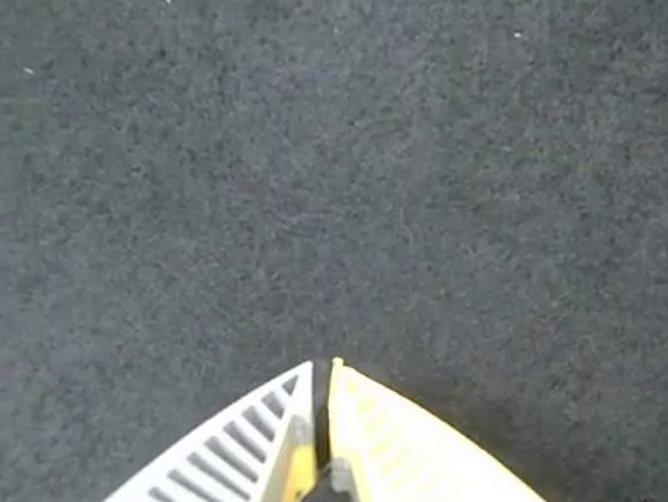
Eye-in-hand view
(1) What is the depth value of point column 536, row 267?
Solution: Approximately 15.0 cm.
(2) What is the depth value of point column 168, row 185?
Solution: Approximately 15.5 cm.
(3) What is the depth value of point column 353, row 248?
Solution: Approximately 15.2 cm.
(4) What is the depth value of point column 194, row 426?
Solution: Approximately 14.7 cm.
